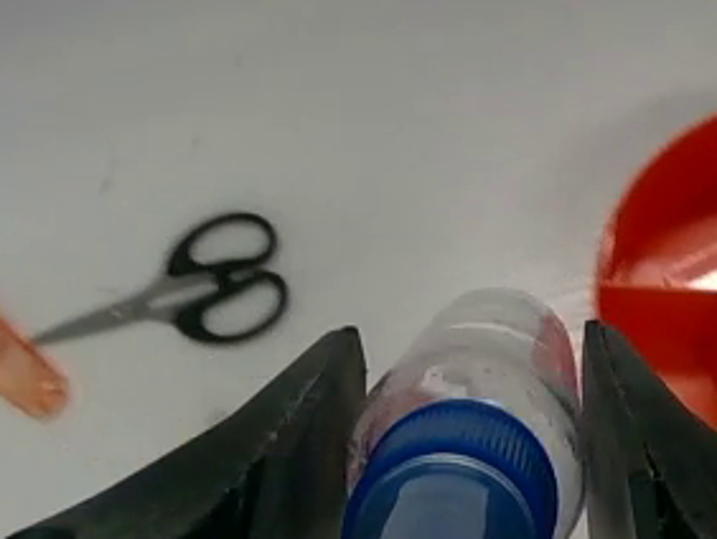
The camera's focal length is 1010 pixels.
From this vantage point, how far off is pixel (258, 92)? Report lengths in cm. ~47.6 cm
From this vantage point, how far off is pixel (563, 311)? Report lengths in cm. ~41.3 cm
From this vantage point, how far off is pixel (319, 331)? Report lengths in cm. ~43.5 cm
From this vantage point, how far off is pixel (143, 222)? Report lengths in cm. ~46.9 cm
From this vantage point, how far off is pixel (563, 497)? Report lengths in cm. ~12.3 cm
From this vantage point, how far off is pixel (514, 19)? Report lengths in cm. ~45.8 cm
